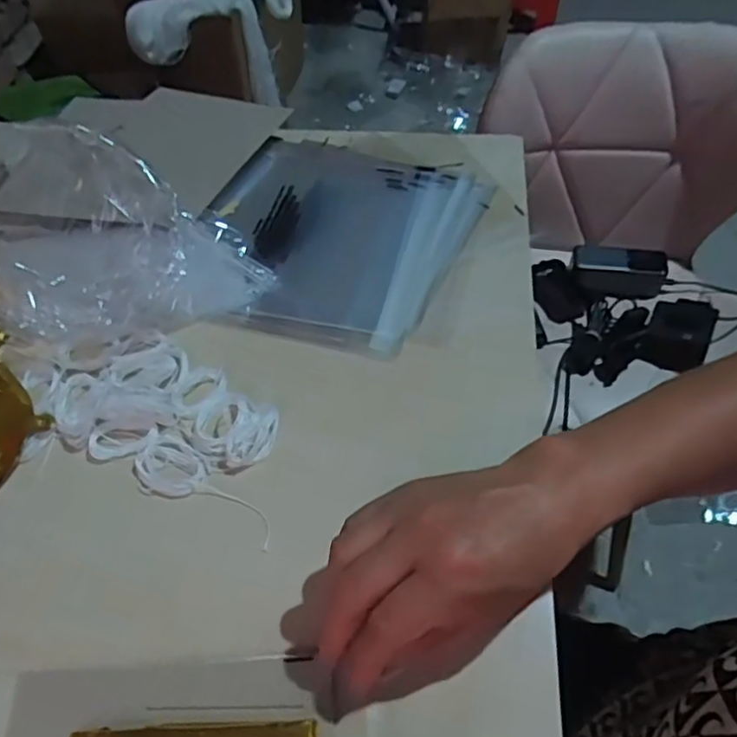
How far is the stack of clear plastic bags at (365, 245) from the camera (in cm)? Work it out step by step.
Edge pixels: (202, 215), (449, 268)
True span ≈ 21.4 cm
Span in the image = √((449 − 202)² + (268 − 215)²) = 253 px
Focal length ≈ 610 px
Depth = focal length × true span / span in the image = 610 × 21.4 / 253 = 51.6 cm
